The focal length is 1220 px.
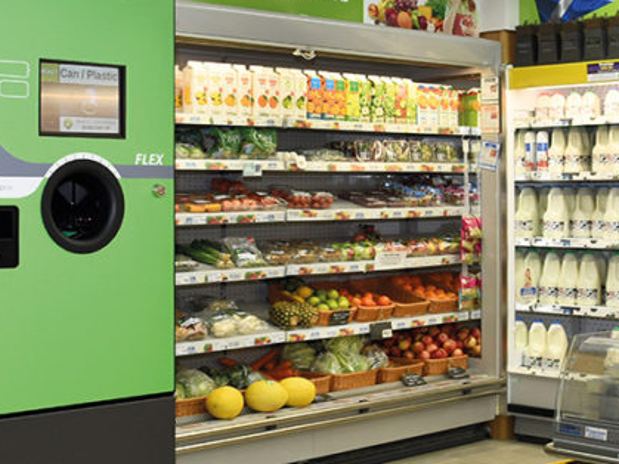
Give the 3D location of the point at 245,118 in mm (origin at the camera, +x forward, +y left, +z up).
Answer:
(6774, 353, 622)

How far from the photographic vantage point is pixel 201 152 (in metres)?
6.68

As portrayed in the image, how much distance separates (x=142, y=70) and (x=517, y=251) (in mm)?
5087

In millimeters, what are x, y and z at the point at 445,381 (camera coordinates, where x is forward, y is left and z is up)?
(8008, -890, -986)

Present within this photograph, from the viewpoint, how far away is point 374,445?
750 cm

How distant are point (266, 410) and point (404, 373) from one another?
1.38 meters

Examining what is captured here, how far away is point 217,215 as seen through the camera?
21.8 feet

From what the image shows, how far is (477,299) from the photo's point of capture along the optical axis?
8.40 metres

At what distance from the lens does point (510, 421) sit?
840cm

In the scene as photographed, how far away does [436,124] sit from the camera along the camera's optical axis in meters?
8.12

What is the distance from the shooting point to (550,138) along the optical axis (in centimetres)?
823

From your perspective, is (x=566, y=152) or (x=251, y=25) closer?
(x=251, y=25)

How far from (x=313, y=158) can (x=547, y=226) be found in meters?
1.88

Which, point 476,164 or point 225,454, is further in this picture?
point 476,164

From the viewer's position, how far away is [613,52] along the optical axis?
817 centimetres

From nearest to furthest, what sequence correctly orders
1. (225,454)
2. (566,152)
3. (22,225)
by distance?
(22,225) → (225,454) → (566,152)

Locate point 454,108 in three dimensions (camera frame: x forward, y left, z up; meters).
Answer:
(8.31, -0.97, 0.83)

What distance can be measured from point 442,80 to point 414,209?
1241mm

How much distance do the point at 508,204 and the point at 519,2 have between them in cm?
161

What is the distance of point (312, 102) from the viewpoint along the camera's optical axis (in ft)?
23.7

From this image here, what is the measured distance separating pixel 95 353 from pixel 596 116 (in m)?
5.08

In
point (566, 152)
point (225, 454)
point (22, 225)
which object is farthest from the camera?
point (566, 152)

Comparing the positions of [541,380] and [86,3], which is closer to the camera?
[86,3]
